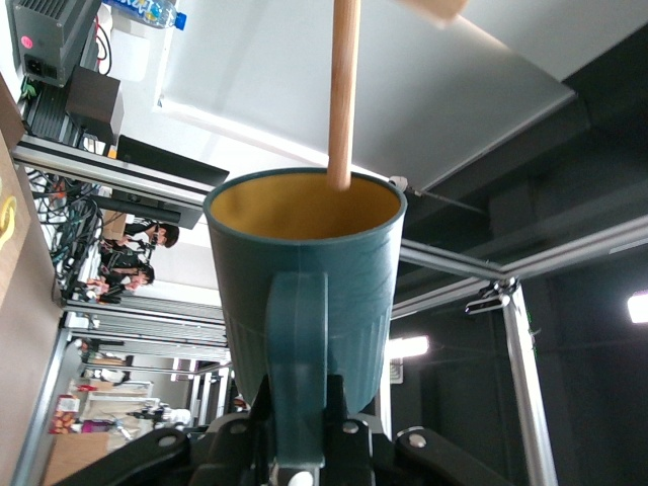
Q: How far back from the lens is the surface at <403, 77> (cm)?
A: Around 299.7 centimetres.
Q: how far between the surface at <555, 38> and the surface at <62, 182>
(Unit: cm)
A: Around 301.6 centimetres.
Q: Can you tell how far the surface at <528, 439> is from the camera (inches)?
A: Around 39.2 inches.
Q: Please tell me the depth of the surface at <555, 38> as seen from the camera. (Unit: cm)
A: Around 261.6 centimetres.
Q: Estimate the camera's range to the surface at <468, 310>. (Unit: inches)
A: Around 43.9 inches.
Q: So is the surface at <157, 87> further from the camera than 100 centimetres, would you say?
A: Yep.
